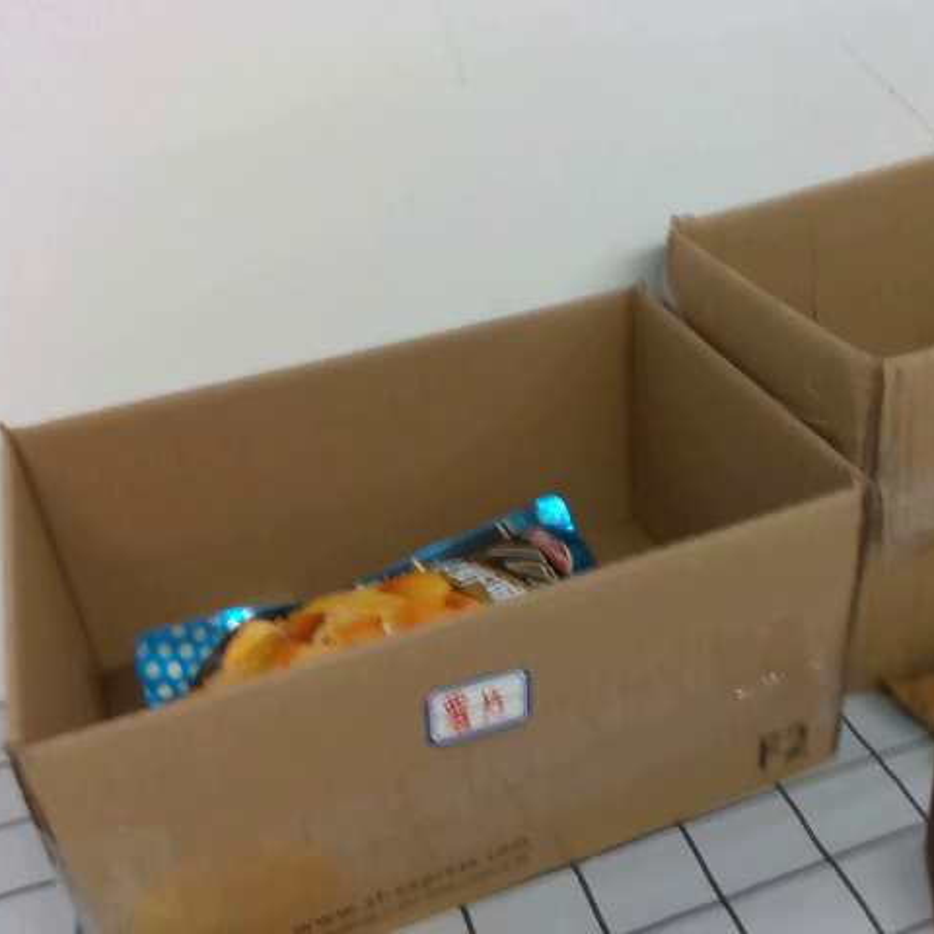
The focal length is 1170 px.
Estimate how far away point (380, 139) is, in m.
0.526
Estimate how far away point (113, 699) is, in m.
0.580
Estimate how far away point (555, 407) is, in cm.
61.2
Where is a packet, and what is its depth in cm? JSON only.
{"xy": [528, 549], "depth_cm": 59.2}
